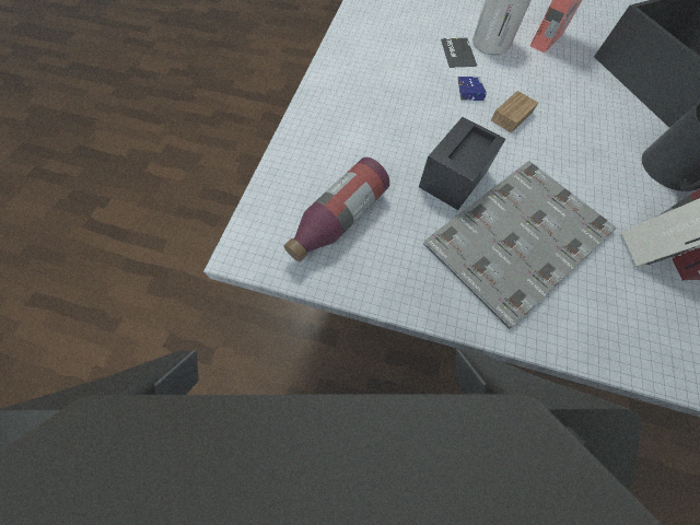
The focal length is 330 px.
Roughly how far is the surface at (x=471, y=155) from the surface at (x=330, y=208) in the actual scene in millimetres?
210 millimeters.
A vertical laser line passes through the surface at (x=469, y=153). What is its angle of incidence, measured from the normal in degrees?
0°.
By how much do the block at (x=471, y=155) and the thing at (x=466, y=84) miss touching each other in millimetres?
121 millimeters.
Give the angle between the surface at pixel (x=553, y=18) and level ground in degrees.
89°.
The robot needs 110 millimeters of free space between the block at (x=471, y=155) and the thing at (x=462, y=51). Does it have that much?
Yep.
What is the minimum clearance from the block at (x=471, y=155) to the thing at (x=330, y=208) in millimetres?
51 millimeters.
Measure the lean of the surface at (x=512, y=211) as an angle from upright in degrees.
90°.
